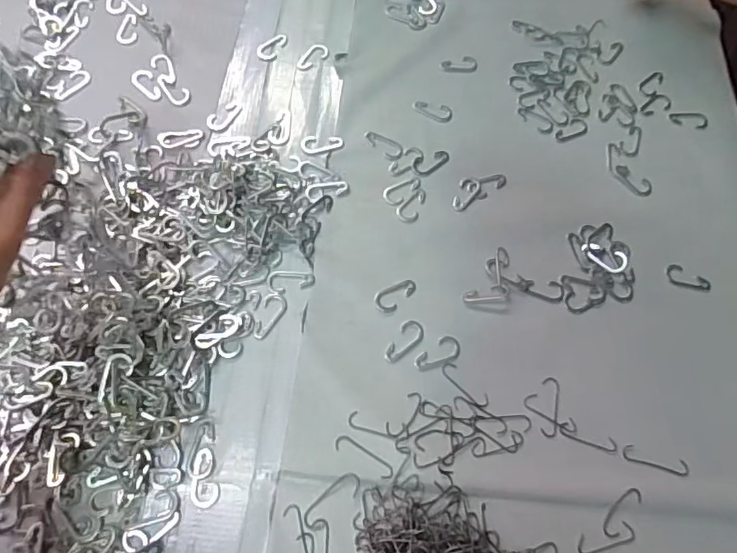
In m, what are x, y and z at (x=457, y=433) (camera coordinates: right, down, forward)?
(0.063, 0.111, 0.371)

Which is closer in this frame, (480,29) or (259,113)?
(259,113)

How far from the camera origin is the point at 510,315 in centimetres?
40.7

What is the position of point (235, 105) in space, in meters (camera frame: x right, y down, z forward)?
(-0.120, -0.154, 0.474)

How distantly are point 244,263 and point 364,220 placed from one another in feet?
0.337

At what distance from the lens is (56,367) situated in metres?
0.360

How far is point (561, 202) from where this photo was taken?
1.498 feet

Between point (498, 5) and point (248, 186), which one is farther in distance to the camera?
point (498, 5)

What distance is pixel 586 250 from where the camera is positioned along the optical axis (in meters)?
0.434

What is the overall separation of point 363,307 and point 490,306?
99 millimetres

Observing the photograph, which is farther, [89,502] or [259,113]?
[259,113]

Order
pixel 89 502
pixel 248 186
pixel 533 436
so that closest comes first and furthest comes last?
1. pixel 89 502
2. pixel 533 436
3. pixel 248 186

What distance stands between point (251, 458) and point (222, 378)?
2.35 inches

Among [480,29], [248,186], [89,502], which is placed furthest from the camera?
[480,29]

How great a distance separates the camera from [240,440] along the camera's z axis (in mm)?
361

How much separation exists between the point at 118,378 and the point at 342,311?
16.1cm

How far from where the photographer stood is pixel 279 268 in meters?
0.413

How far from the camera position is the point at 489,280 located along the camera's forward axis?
41.8cm

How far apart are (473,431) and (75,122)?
0.422 metres

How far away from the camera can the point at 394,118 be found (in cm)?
48.0

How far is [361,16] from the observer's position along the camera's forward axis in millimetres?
532

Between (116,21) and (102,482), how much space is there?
1.395 feet

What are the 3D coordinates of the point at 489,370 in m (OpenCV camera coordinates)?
(0.090, 0.070, 0.392)
